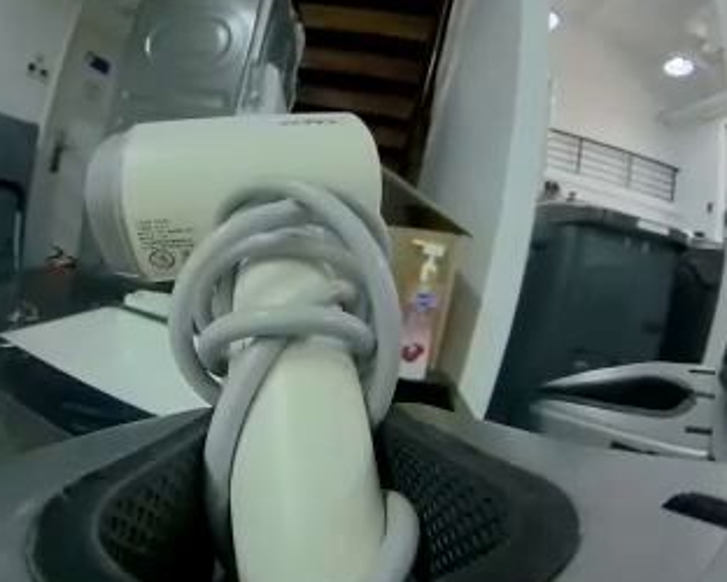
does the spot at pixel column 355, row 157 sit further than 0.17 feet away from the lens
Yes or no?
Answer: Yes.
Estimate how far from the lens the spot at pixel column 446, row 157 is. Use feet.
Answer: 5.5 feet.
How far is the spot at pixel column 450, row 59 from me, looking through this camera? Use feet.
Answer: 5.8 feet.
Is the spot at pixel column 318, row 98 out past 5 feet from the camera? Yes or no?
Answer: Yes.
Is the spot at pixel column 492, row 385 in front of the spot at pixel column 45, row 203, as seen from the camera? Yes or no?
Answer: Yes.
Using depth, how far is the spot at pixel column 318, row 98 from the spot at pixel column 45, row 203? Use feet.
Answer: 6.7 feet.
